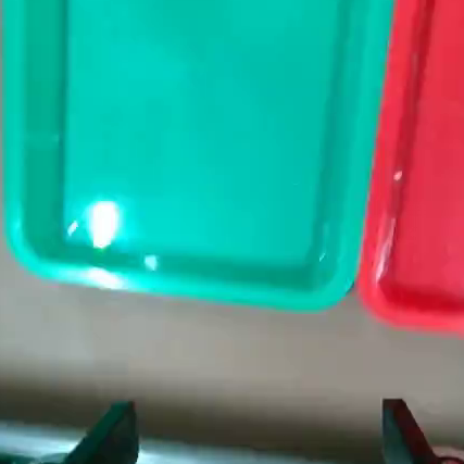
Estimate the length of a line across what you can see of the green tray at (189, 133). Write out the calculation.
Physical size: about 26.5 cm
Edges: (4, 151), (372, 151)
Size in pixels = 372 - 4 = 368 px
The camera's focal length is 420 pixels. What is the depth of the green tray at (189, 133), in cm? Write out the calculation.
Distance = focal length * physical size / size in pixels = 420 * 26.5 / 368 = 30.2 cm
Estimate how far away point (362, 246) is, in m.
0.30
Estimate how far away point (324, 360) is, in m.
0.34
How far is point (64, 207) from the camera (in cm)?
33.6
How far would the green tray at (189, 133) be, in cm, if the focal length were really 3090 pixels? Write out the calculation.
Distance = focal length * physical size / size in pixels = 3090 * 26.5 / 368 = 222.5 cm
